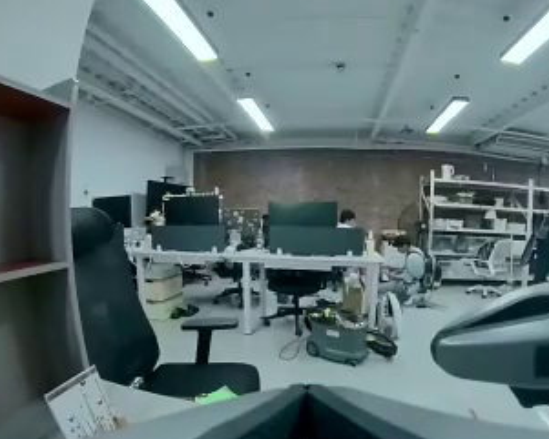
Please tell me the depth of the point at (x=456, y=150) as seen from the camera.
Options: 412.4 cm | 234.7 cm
412.4 cm

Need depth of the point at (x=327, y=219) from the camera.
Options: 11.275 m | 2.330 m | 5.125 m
2.330 m

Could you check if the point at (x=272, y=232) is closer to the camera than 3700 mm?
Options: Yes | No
Yes

